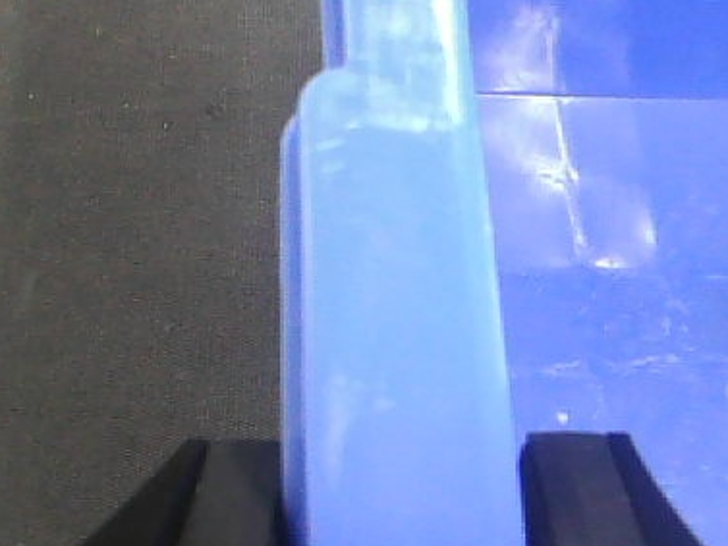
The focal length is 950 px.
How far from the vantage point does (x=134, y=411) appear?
0.404 metres

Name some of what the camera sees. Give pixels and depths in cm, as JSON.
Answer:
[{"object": "belt", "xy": [124, 184], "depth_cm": 44.7}]

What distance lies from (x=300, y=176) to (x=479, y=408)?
1.19 inches

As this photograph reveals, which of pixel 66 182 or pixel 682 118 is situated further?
pixel 66 182

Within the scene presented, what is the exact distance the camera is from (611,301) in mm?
294

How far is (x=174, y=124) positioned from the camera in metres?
0.466

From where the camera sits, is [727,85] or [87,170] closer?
[727,85]

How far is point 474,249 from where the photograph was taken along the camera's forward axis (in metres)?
0.097

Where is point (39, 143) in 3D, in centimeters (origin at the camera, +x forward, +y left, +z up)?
(44.0, 14.8, 5.9)

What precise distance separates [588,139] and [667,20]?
0.050 m

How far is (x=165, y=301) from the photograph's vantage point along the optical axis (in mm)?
428

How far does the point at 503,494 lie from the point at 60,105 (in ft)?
1.329

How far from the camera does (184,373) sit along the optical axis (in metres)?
0.413

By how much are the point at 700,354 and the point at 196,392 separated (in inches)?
8.31

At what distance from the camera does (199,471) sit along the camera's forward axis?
0.098 metres

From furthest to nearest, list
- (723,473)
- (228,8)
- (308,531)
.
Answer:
(228,8) > (723,473) > (308,531)

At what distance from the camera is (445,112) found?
0.103 m

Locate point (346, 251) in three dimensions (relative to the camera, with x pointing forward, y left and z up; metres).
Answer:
(0.097, 0.002, 0.002)
